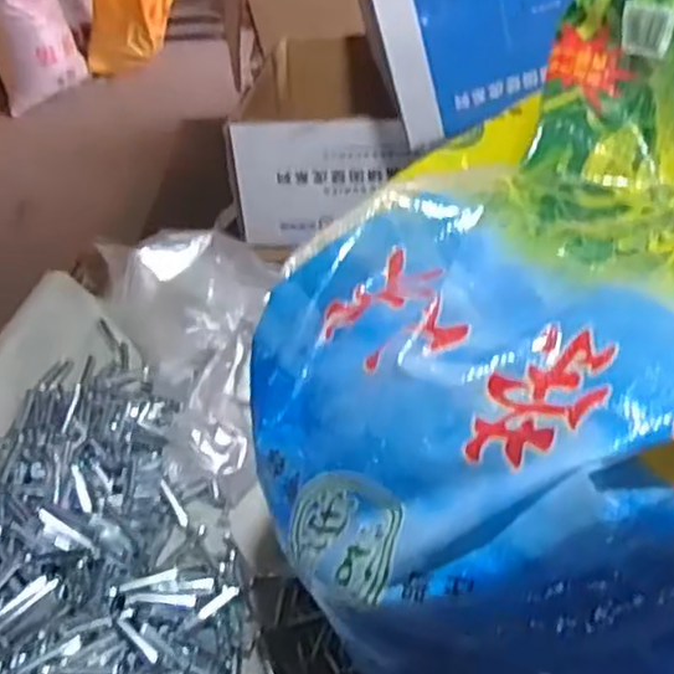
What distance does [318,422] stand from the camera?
0.43 meters

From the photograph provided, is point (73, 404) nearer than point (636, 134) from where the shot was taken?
No

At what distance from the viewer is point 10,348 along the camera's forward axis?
2.709ft

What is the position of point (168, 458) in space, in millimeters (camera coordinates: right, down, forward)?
(-152, 108, 716)

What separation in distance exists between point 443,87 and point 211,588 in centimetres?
49.8

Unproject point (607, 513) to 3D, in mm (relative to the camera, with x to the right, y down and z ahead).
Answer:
(108, 71, 332)

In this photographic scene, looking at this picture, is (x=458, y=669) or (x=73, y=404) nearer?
(x=458, y=669)

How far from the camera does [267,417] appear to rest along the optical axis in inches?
18.22

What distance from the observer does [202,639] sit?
1.929ft

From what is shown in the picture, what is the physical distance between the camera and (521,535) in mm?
342

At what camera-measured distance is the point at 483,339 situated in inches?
15.46

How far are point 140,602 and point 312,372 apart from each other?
0.849 ft

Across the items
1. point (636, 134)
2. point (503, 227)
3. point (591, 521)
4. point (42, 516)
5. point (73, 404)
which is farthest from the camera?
point (73, 404)

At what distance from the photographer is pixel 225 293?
0.86 m

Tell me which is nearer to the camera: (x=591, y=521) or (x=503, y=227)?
(x=591, y=521)

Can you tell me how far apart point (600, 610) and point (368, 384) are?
0.15 meters

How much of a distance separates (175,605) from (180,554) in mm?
57

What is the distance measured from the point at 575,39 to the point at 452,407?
32.8cm

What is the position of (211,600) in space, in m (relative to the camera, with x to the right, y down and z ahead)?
(-0.097, 0.200, 0.614)

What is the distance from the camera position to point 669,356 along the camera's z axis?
34.7 centimetres

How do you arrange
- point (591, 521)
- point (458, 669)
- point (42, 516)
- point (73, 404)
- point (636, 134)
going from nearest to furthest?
1. point (591, 521)
2. point (458, 669)
3. point (636, 134)
4. point (42, 516)
5. point (73, 404)

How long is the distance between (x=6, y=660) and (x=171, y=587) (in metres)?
0.12

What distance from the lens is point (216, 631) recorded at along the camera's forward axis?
1.954ft
